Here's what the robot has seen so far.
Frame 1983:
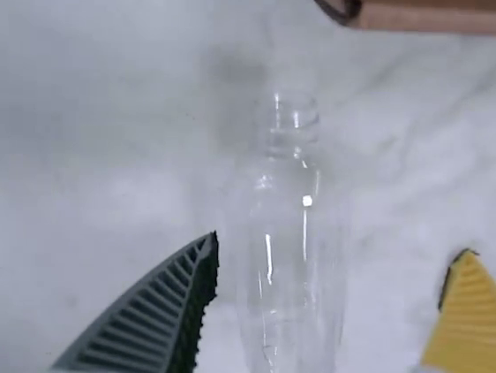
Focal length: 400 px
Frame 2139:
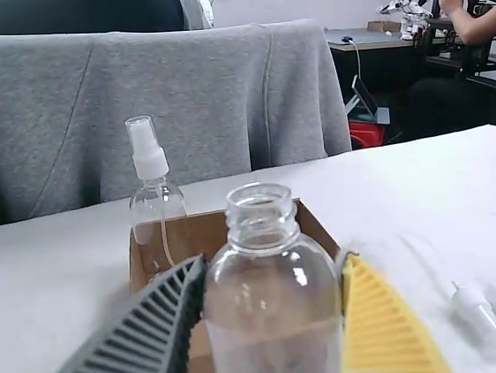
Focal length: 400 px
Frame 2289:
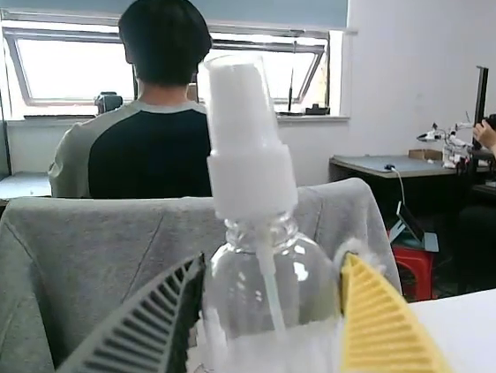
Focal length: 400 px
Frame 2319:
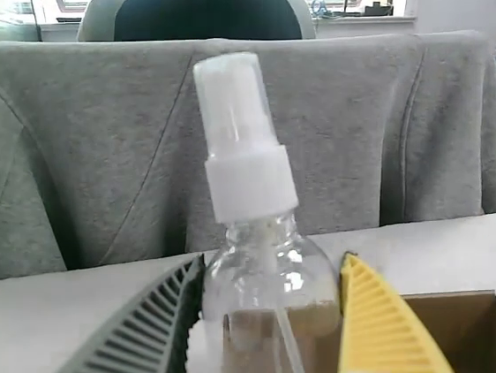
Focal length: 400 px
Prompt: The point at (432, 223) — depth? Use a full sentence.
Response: The range from the camera to the point at (432, 223) is 45.5 centimeters.

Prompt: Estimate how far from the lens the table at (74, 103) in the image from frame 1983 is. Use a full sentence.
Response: The distance from the camera to the table at (74, 103) in the image from frame 1983 is 14.0 centimeters.

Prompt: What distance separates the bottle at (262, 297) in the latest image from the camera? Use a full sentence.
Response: The bottle at (262, 297) in the latest image sits 10.5 centimeters from the camera.

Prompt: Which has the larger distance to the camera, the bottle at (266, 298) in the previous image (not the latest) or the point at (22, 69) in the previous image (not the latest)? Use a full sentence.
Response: In terms of distance to the camera, between the bottle at (266, 298) in the previous image (not the latest) and the point at (22, 69) in the previous image (not the latest) the larger belongs to the point at (22, 69) in the previous image (not the latest).

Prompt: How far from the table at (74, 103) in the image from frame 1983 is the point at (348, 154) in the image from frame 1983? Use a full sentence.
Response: Going straight from the point at (348, 154) in the image from frame 1983 to the table at (74, 103) in the image from frame 1983 covers 10.0 centimeters.

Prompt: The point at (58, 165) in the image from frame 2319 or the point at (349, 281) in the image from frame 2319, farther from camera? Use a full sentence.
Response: When the point at (58, 165) in the image from frame 2319 and the point at (349, 281) in the image from frame 2319 are compared by camera distance, the farther is the point at (58, 165) in the image from frame 2319.

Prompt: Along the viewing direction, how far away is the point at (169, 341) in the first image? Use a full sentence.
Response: Looking through the camera, the point at (169, 341) in the first image is about 8.9 centimeters away.

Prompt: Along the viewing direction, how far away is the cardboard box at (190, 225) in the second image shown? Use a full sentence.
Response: The cardboard box at (190, 225) in the second image shown sits 36.4 centimeters from the camera.

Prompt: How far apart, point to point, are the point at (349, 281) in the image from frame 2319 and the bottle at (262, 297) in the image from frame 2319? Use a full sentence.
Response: The 3D distance between the point at (349, 281) in the image from frame 2319 and the bottle at (262, 297) in the image from frame 2319 comes to 2.6 centimeters.

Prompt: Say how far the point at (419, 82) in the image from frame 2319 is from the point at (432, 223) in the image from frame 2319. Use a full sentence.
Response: The Euclidean distance from the point at (419, 82) in the image from frame 2319 to the point at (432, 223) in the image from frame 2319 measures 16.2 centimeters.

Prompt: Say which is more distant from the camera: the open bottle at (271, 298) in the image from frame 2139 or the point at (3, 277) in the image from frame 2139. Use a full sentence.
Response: Comparing the open bottle at (271, 298) in the image from frame 2139 with the point at (3, 277) in the image from frame 2139, the object at greater depth is the point at (3, 277) in the image from frame 2139.

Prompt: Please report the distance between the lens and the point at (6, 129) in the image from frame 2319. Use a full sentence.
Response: The point at (6, 129) in the image from frame 2319 appears at a camera distance of 34.3 centimeters.

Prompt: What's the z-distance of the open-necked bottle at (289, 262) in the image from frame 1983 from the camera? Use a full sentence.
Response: The depth of the open-necked bottle at (289, 262) in the image from frame 1983 is 17.4 centimeters.

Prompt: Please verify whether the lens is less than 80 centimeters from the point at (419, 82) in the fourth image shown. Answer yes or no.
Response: yes

